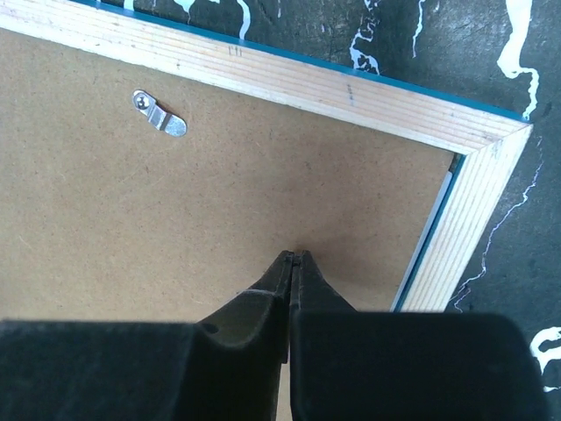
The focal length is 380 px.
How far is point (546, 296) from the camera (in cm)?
15.6
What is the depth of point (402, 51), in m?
0.128
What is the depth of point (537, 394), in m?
0.030
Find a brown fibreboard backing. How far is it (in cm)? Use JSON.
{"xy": [117, 221], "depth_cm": 16.2}
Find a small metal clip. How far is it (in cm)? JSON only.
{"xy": [166, 122], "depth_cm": 13.8}
